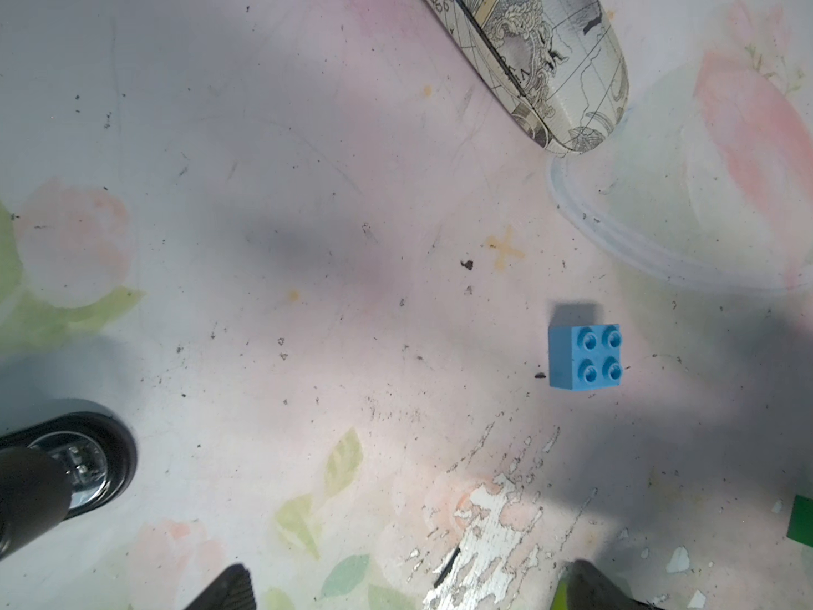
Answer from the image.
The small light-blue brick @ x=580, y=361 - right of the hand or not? yes
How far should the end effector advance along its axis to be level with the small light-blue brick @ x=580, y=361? 11.3 centimetres
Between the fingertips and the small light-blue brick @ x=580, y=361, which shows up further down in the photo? the fingertips
